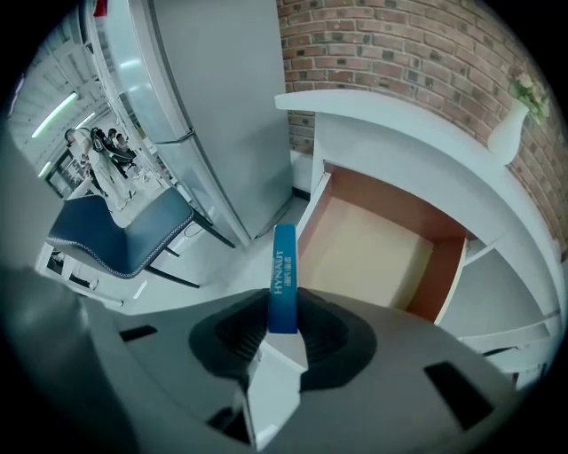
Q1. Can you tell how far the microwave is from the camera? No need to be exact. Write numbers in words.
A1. not found

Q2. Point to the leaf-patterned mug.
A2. leaf-patterned mug not visible

